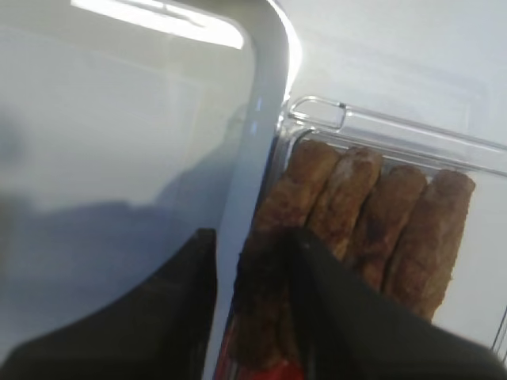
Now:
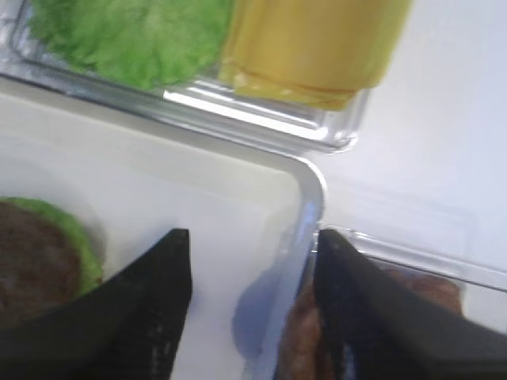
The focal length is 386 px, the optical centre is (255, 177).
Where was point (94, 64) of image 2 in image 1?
out of view
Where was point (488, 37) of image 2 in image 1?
out of view
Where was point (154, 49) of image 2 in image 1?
out of view
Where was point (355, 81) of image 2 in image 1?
out of view
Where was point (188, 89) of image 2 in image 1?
out of view
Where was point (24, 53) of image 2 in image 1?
out of view
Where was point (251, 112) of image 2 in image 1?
out of view
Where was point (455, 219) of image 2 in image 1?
[464, 86]
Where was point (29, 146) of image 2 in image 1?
out of view
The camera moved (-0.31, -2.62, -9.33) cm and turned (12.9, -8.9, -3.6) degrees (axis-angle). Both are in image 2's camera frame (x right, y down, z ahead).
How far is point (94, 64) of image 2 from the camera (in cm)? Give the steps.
In image 1: out of view, so can't triangulate
Depth by eye ≈ 22.7 cm
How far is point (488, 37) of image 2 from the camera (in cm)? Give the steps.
In image 1: out of view, so can't triangulate
Depth by eye ≈ 28.8 cm
